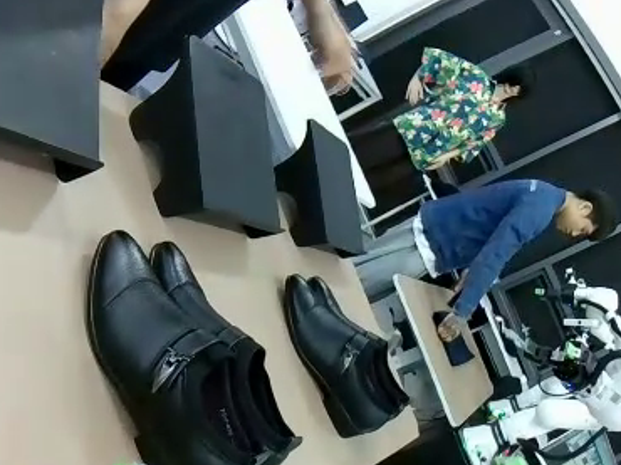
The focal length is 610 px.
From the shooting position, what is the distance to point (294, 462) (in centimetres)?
73.3

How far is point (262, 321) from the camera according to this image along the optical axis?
848 millimetres

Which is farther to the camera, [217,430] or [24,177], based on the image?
[24,177]

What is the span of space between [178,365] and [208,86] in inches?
16.60

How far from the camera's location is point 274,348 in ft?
2.771

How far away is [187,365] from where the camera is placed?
504mm

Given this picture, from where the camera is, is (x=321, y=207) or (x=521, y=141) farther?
(x=521, y=141)

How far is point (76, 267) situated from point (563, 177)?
191.37 inches

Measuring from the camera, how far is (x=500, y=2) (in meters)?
5.028

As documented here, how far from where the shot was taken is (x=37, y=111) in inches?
19.30

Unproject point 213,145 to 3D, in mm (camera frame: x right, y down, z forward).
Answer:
(-123, -113, 771)

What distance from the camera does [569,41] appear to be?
4.812m

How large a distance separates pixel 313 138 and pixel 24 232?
0.699m

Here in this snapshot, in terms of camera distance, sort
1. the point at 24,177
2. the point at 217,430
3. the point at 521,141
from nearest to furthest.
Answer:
the point at 217,430 < the point at 24,177 < the point at 521,141

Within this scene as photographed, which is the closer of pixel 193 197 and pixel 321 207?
pixel 193 197

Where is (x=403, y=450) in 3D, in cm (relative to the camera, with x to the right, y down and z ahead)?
(34.6, 80.2, 213.0)

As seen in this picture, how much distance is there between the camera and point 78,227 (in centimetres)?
58.6

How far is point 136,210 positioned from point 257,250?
0.284 m

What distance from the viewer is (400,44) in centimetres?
537.8

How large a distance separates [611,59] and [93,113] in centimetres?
485.1

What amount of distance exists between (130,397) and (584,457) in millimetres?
2960

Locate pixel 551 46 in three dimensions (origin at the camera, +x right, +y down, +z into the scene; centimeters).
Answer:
(206.1, -166.3, 485.7)

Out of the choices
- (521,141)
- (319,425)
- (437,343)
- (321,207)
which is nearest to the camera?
(319,425)
